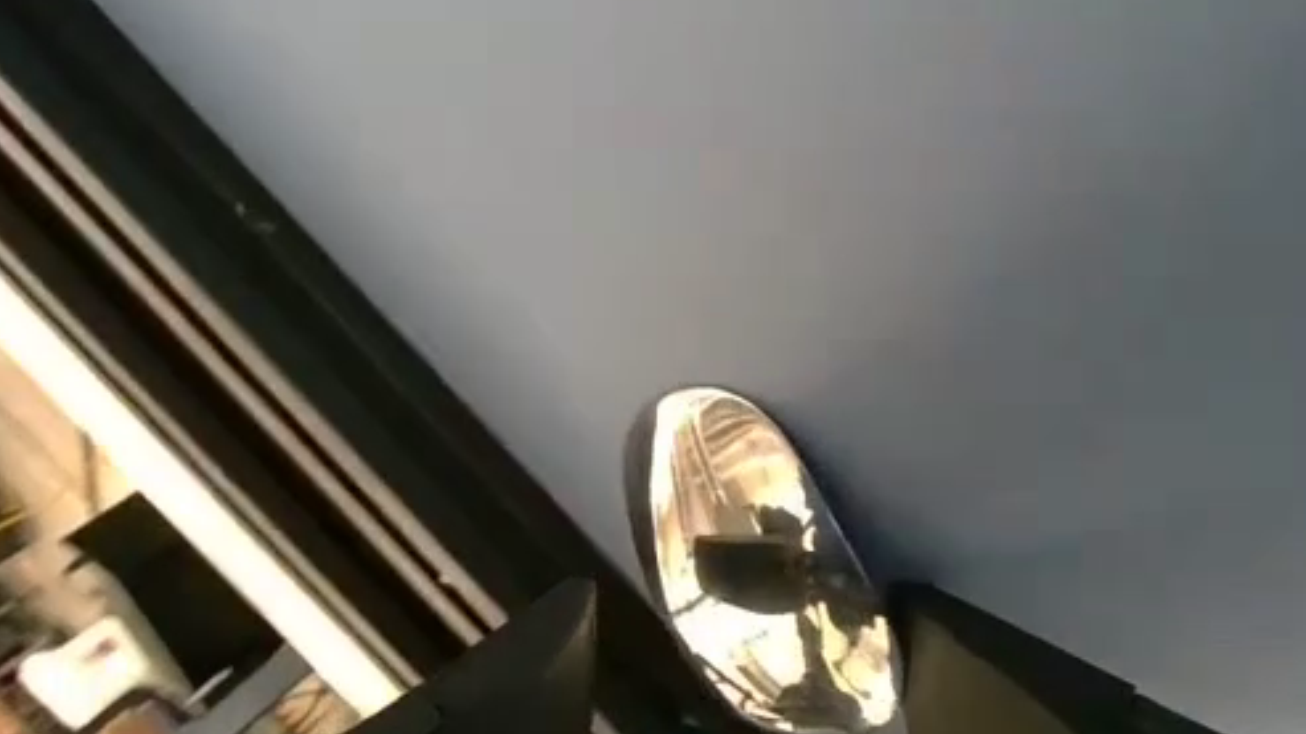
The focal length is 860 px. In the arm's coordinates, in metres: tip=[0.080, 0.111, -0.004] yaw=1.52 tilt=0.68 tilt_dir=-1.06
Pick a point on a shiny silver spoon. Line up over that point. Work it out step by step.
Shiny silver spoon: at (766, 594)
Spot straight below the gripper: (744, 613)
Gap right in the image ≈ 0.003 m
Gap up in the image ≈ 0.005 m
Image right, in the arm's axes = (cos(yaw), sin(yaw)) = (cos(1.52), sin(1.52)) = (0.051, 0.999)
Image up, in the arm's axes = (-sin(yaw), cos(yaw)) = (-0.999, 0.051)
Move = gap right * image right + gap up * image up = 0.003 * (0.051, 0.999) + 0.005 * (-0.999, 0.051) = (-0.005, 0.003) m
New position = tip + move = (0.080, 0.111) + (-0.005, 0.003) = (0.075, 0.114) m
Distance to move = sqrt((-0.005)^2 + 0.003^2) = 0.006 m
Lined up before the move (within 0.02 m)? 0.006 < 0.02, so yes
